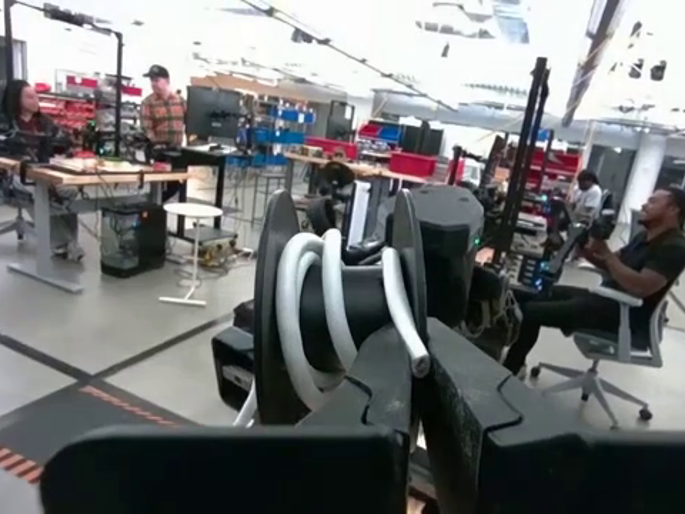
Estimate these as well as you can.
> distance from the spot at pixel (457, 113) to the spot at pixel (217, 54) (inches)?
Approximately 110 in.
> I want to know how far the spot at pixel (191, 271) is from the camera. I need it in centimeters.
Roughly 415 cm from the viewpoint.
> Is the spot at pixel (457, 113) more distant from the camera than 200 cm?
Yes
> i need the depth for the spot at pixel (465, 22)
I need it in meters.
Close to 4.72 m.
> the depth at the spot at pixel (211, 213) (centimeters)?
Somewhere near 352 cm.
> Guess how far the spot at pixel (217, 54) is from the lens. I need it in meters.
The depth is 5.30 m.
